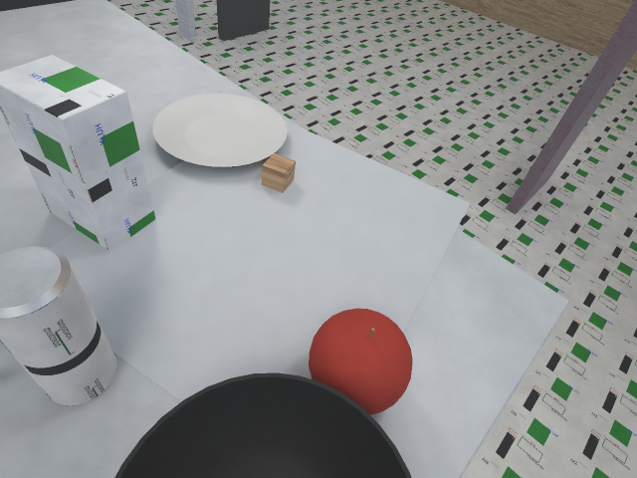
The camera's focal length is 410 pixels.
> Which one is deeper in the image, the box located at (x=79, y=147) or the can located at (x=53, y=327)?
The box.
> camera-to-block located at (x=278, y=172) minus camera-to-pixel (x=343, y=419)?
21.3 cm.
> What is the depth value of the plate located at (x=219, y=129)?
59.2 cm.
> What's the depth to pixel (x=113, y=26)?
78.8 cm.
> How much farther than pixel (x=41, y=183) is pixel (x=249, y=105) from the camera?
21.3 cm.
> how far the plate located at (x=219, y=129) from the box located at (x=79, y=147)
27.2 cm.
